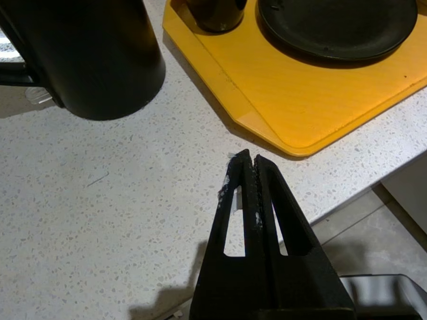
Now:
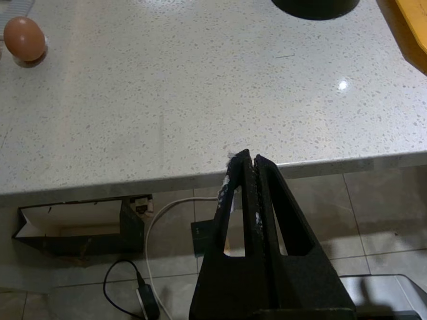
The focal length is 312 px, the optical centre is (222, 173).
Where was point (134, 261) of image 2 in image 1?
out of view
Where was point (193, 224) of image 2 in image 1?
hidden
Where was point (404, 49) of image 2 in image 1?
[226, 120]
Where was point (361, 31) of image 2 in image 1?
[176, 113]
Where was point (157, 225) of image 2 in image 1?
hidden
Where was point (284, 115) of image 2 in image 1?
[114, 264]
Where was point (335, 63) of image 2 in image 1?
[157, 166]
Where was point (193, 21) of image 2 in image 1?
out of view
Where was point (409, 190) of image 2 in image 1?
hidden
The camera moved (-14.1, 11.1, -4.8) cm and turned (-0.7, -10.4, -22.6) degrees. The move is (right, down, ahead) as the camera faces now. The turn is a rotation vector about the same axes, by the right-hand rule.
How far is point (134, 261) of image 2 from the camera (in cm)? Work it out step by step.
Match in image 1: out of view, so can't triangulate
Depth ≈ 110.9 cm
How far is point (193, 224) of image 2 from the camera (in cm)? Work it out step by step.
Match in image 1: hidden, so can't triangulate
Depth ≈ 115.7 cm
